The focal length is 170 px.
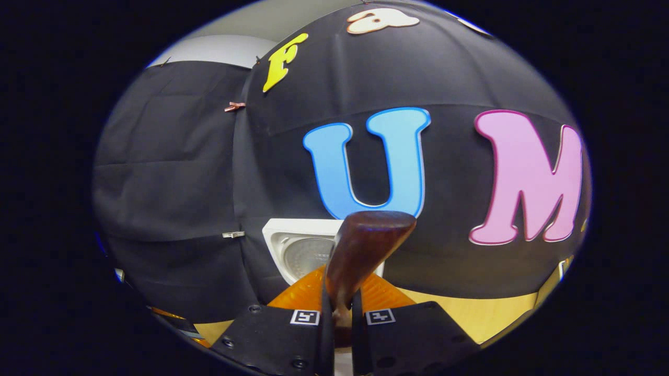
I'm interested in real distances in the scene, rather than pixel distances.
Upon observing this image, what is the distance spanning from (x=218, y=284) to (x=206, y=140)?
0.77 meters

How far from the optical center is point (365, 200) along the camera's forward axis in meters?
0.41

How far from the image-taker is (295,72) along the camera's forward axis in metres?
0.41

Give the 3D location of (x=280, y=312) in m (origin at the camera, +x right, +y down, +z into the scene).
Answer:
(-0.029, 0.072, 0.063)

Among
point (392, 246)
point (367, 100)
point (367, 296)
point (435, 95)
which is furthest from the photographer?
point (367, 100)

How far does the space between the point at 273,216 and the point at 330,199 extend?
0.29 m

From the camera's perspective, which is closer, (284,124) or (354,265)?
(354,265)

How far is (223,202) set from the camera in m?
0.63

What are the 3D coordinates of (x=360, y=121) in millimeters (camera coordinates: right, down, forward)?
(56, -180, 340)

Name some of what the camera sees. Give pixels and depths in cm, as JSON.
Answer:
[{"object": "lid", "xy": [298, 250], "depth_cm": 30.3}, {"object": "spoon", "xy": [366, 250], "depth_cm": 6.6}]

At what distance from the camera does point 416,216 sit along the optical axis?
340mm

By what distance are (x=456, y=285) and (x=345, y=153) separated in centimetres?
54.4

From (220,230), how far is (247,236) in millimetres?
135

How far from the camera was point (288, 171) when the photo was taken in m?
0.54

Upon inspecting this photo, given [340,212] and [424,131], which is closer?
[424,131]

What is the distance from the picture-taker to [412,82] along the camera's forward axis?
24.0 cm

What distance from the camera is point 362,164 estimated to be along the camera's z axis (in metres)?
0.38

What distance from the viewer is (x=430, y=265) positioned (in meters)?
0.36
